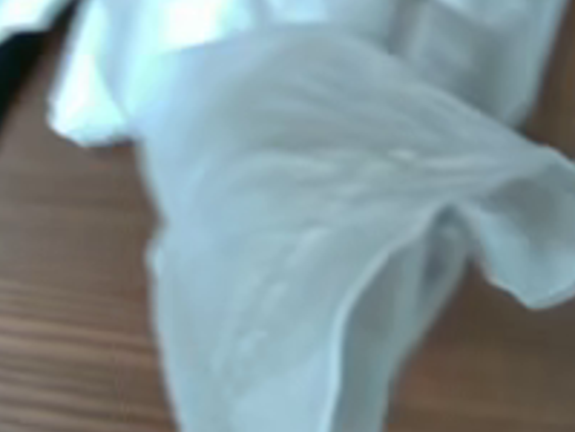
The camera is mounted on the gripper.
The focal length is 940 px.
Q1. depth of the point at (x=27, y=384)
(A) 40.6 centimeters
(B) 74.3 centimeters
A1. (A) 40.6 centimeters

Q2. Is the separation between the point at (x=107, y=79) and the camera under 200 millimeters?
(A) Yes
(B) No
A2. (B) No

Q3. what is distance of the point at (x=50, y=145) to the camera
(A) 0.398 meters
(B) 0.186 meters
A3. (A) 0.398 meters

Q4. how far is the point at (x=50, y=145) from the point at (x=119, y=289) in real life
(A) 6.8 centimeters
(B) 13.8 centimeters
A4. (A) 6.8 centimeters

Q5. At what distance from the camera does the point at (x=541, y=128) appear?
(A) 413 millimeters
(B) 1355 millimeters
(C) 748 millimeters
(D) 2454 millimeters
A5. (A) 413 millimeters

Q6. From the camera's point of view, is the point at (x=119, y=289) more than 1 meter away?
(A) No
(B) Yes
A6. (A) No

